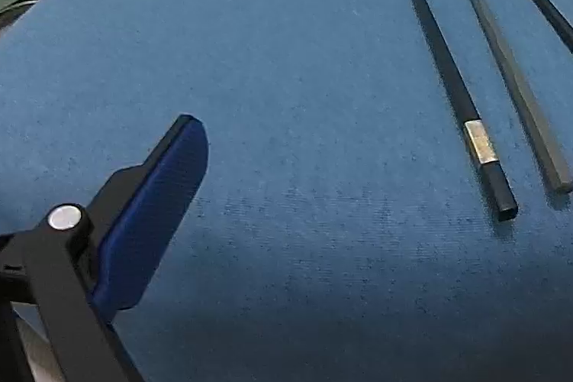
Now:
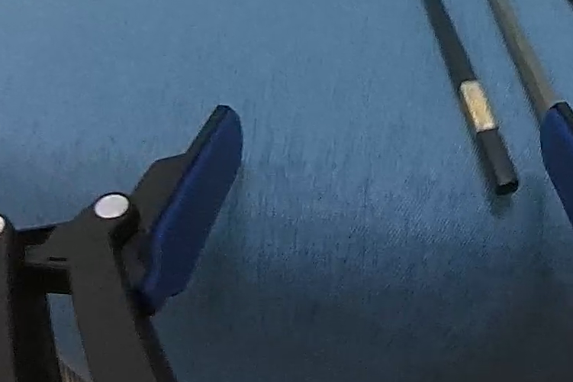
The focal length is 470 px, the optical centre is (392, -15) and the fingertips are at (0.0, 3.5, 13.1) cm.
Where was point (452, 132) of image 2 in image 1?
[459, 165]
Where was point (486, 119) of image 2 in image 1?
[488, 153]
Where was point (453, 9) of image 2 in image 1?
[457, 52]
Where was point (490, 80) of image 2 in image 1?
[491, 118]
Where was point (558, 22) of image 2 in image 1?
[554, 62]
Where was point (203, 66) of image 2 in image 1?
[227, 107]
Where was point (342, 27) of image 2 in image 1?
[355, 70]
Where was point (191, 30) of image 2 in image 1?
[213, 73]
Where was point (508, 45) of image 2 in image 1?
[508, 85]
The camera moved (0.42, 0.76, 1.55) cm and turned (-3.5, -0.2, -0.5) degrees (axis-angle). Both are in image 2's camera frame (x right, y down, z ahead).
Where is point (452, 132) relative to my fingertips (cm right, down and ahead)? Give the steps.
Same point in image 1: (459, 165)
Lens distortion: small
With the camera's turn undone = (459, 165) rotated by (3.5, 0.2, 0.5) degrees = (458, 133)
Disparity in x = 458 - 452 = 6 px, too small to triangulate
Depth by eye ≈ 13.9 cm
Right of the camera ≈ 1.9 cm
Down from the camera ≈ 4.5 cm
Offset = (right, down, depth) - fingertips = (1.9, 4.5, 13.9) - (0.0, 3.5, 13.1) = (1.9, 1.0, 0.8) cm
Would the fingertips close on that exact spot? maybe
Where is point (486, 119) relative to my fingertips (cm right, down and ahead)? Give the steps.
Same point in image 1: (488, 153)
Lens distortion: too large to triangulate
Depth by eye ≈ 13.6 cm
Right of the camera ≈ 2.8 cm
Down from the camera ≈ 4.1 cm
Offset = (right, down, depth) - fingertips = (2.8, 4.1, 13.6) - (0.0, 3.5, 13.1) = (2.8, 0.6, 0.5) cm
Would the fingertips close on that exact spot? maybe
